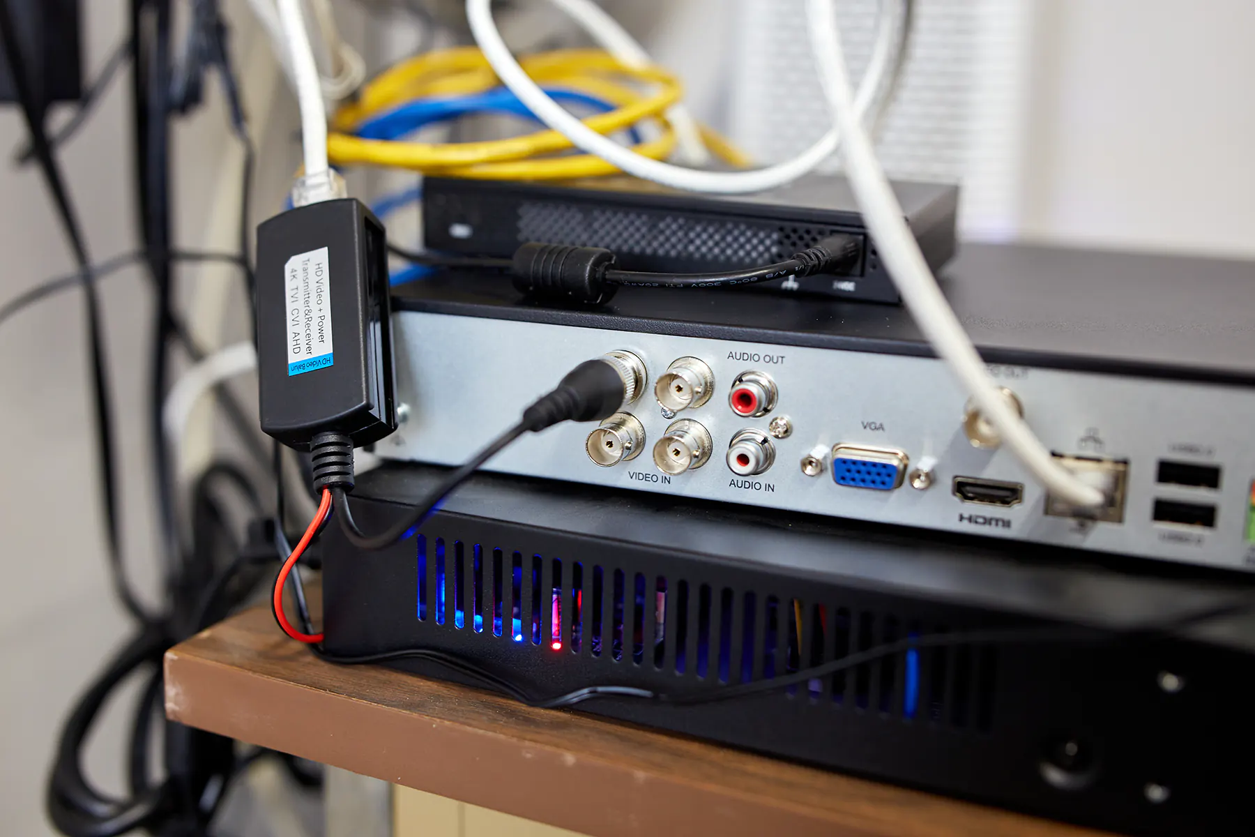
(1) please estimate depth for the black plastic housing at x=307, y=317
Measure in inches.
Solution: 14 inches or so.
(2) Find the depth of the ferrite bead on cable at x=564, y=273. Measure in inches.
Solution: 14 inches or so.
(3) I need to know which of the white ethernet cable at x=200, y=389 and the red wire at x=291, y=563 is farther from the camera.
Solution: The farther one is the white ethernet cable.
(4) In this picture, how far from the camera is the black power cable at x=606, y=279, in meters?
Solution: Maybe 0.37 meters.
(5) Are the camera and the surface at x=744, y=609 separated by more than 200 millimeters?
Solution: Yep
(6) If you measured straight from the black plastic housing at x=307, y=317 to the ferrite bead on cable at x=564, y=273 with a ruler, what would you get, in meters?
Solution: Somewhere around 0.06 meters.
